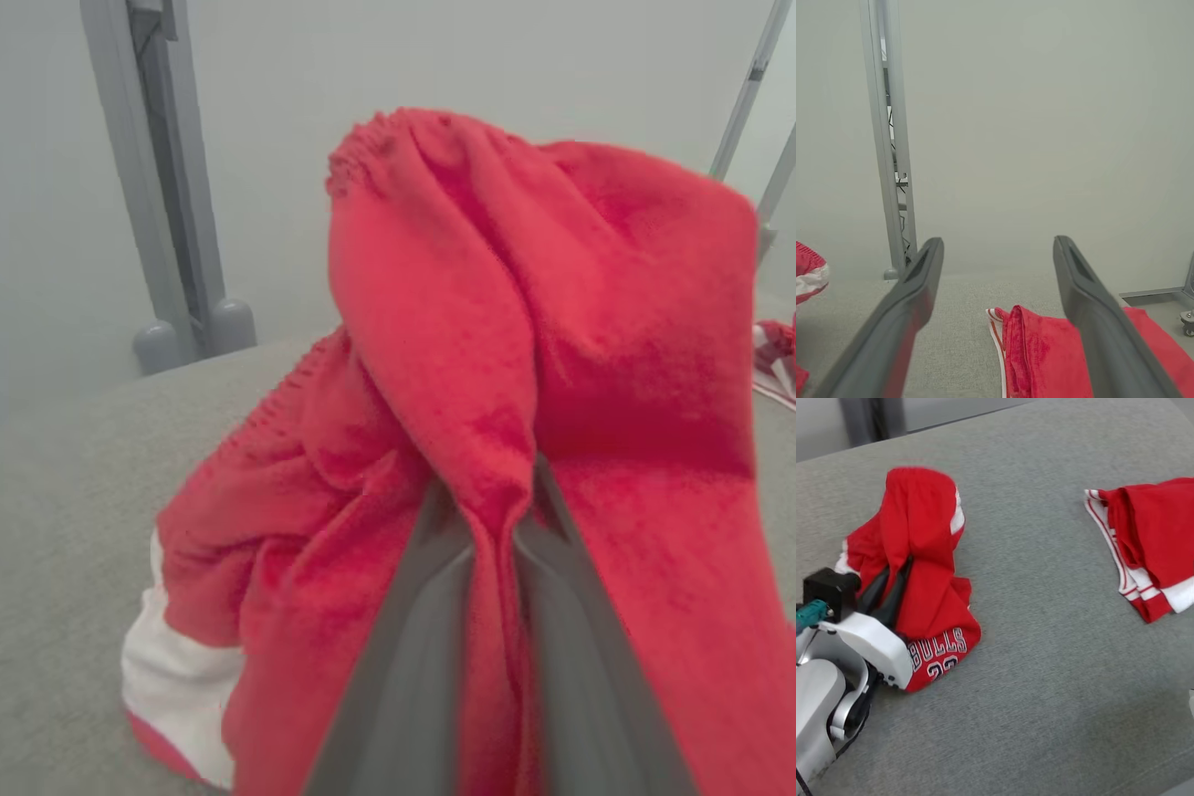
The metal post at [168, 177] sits 0.50 m from the camera.
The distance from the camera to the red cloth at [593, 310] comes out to 0.10 m.
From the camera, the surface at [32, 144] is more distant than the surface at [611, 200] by 0.32 m.
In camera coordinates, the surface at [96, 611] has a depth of 0.18 m.
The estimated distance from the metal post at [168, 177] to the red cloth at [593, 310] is 0.49 m.
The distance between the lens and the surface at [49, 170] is 0.44 m.
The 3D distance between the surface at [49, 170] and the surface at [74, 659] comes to 0.40 m.
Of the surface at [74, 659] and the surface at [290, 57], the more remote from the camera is the surface at [290, 57].
